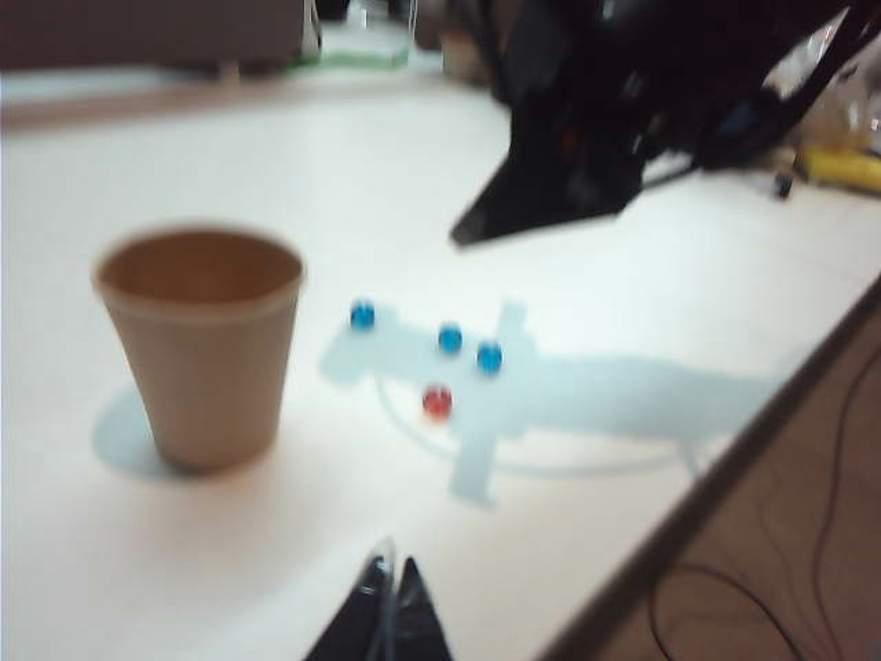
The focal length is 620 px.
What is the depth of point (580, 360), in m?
0.395
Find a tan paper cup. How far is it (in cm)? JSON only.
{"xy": [200, 302], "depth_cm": 28.4}
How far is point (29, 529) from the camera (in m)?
0.242
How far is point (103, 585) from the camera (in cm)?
22.8
